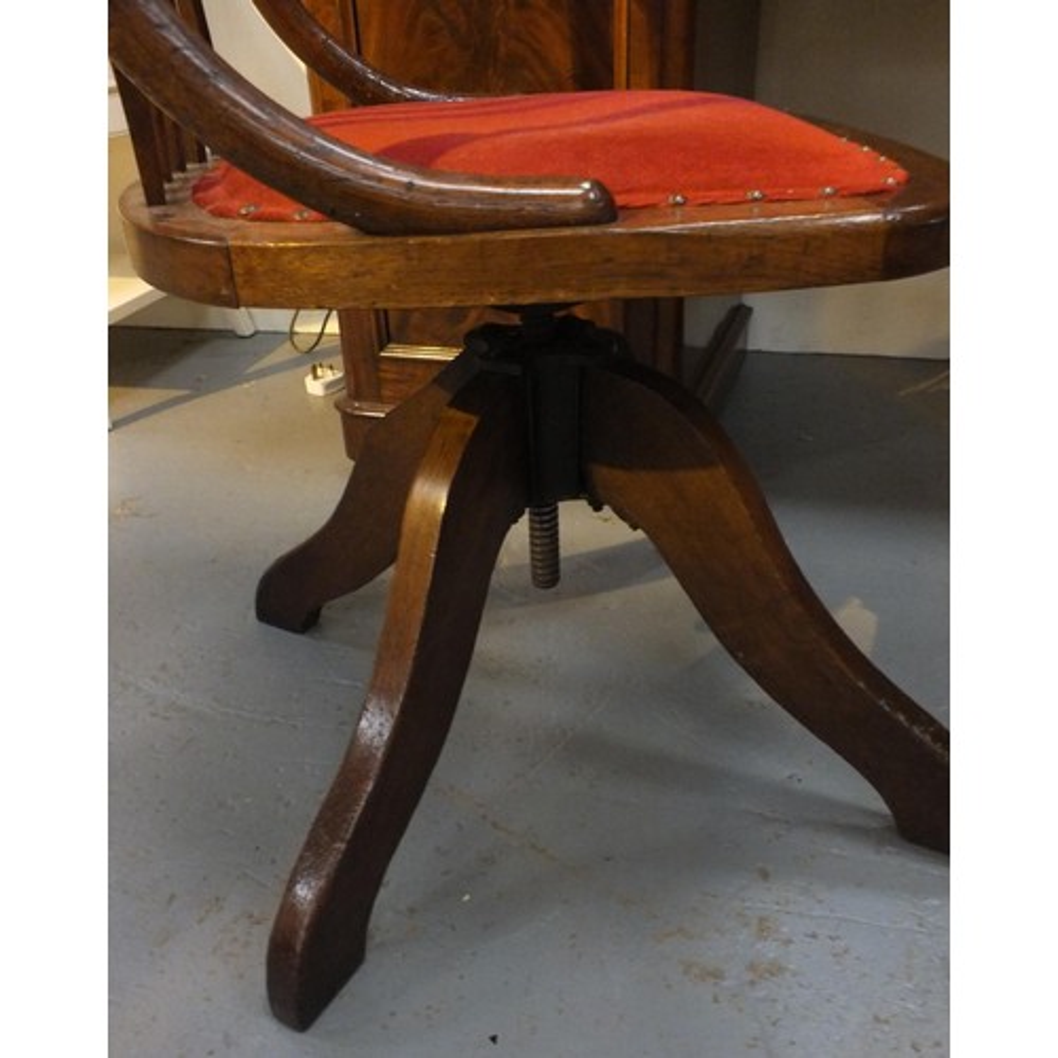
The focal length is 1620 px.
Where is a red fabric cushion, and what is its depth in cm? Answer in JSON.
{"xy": [595, 149], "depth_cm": 81.0}
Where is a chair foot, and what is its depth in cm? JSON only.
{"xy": [403, 692], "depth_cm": 91.3}
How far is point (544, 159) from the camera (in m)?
0.810
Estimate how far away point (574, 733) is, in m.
1.114
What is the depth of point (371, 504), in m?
1.155
